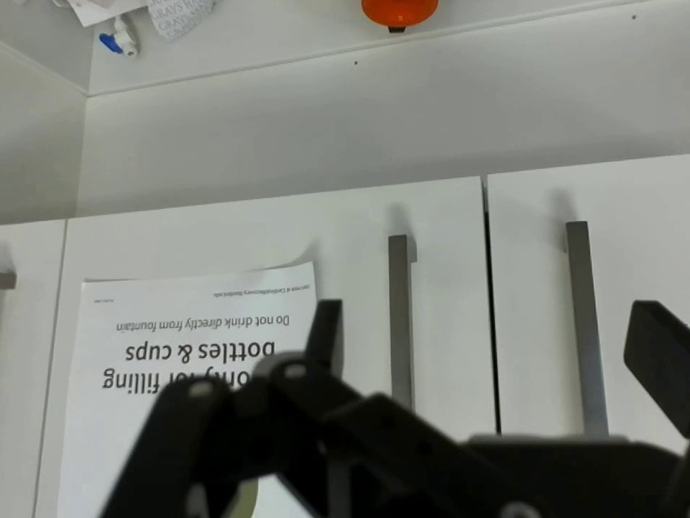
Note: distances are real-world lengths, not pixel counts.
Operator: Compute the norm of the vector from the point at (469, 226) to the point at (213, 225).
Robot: 18.9 cm
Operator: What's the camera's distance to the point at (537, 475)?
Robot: 8.4 cm
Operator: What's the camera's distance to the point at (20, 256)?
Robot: 45.4 cm
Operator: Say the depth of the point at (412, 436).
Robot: 8.7 cm
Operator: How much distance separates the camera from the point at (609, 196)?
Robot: 32.3 cm
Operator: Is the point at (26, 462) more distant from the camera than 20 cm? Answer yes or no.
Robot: Yes
